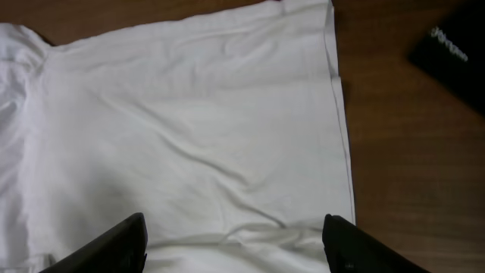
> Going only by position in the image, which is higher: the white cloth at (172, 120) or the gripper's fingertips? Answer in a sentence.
The white cloth at (172, 120) is higher in the image.
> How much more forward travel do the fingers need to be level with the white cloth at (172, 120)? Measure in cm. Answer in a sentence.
Looking down the gripper's axis, the fingertips are behind the white cloth at (172, 120) by 25.4 cm.
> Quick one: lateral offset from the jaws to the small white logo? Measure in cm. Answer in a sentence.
With respect to the gripper tips, the lateral displacement of the small white logo is 20.9 cm to the right.
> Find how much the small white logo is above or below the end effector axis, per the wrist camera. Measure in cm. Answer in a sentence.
In the end effector frame, the vertical misalignment between the approach axis and the small white logo is 6.3 cm up.
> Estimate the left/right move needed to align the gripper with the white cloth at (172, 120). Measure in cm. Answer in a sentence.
Laterally, the white cloth at (172, 120) lies away from the gripper tips by 9.8 cm to the left.
